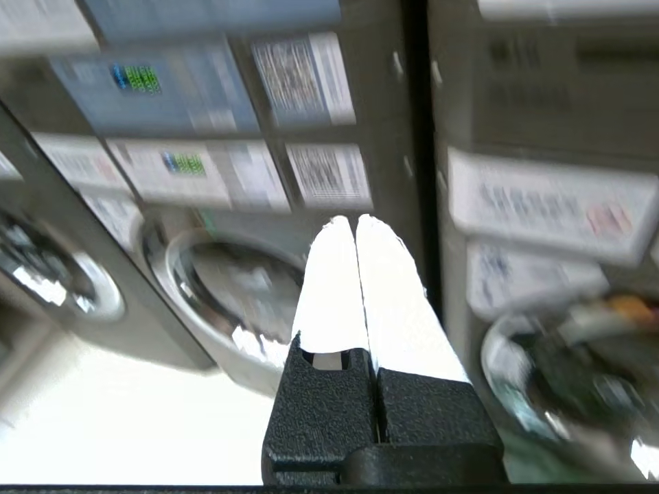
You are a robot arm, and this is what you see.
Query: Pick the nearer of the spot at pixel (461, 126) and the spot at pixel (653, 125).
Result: the spot at pixel (653, 125)
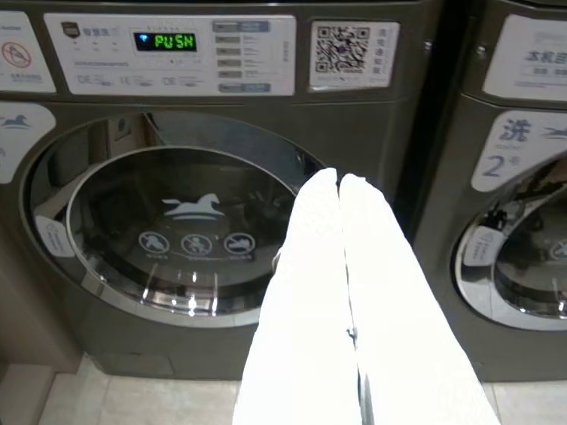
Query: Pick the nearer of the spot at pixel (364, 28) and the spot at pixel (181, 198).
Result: the spot at pixel (364, 28)
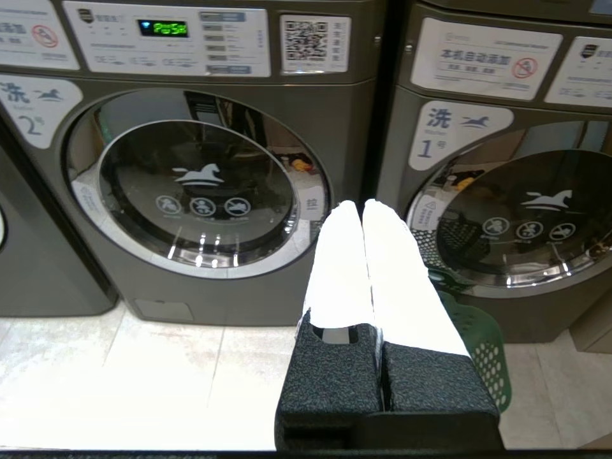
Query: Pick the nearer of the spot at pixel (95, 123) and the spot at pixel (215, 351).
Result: the spot at pixel (95, 123)
